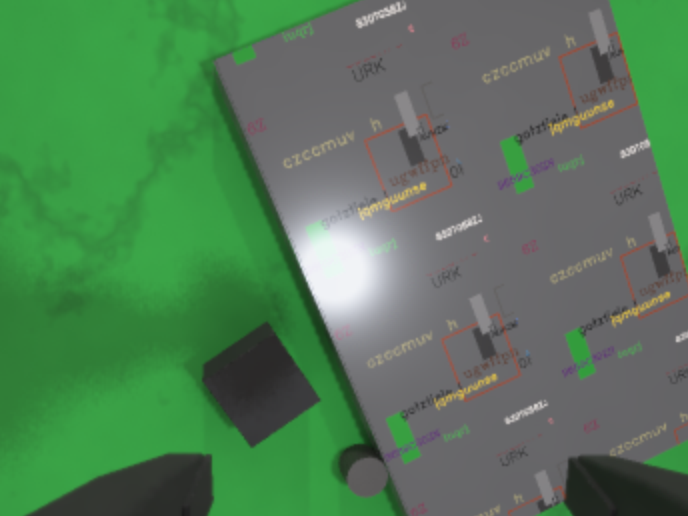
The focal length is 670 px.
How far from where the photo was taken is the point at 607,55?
1.011ft

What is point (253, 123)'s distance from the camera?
0.914ft

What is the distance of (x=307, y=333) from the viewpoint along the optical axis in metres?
0.310

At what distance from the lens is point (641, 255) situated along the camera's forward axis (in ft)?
1.038

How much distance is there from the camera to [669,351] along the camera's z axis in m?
0.322

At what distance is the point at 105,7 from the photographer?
287 mm

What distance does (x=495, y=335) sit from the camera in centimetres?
30.4

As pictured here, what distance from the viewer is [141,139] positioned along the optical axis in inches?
11.49

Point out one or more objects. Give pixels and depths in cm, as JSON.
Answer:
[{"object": "book", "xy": [481, 231], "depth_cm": 30.0}, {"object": "cube", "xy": [259, 385], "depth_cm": 27.0}, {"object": "cap", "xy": [363, 471], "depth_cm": 29.7}]
